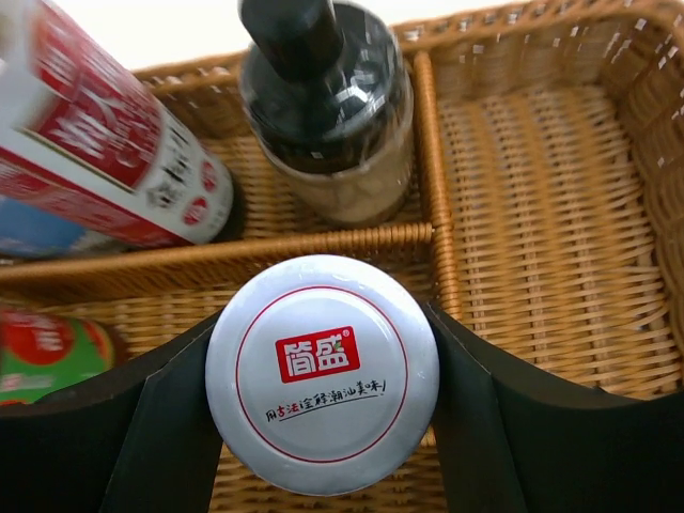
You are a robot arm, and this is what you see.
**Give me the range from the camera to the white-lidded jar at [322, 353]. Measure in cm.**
Depth: 10.5 centimetres.

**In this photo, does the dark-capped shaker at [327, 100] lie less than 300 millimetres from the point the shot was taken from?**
Yes.

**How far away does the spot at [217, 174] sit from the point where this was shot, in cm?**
I'd estimate 20.8 centimetres.

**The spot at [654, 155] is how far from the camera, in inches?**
Its depth is about 8.1 inches.

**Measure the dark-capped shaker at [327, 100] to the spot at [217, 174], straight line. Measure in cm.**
They're about 9.7 centimetres apart.

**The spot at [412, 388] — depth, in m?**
Around 0.105 metres.

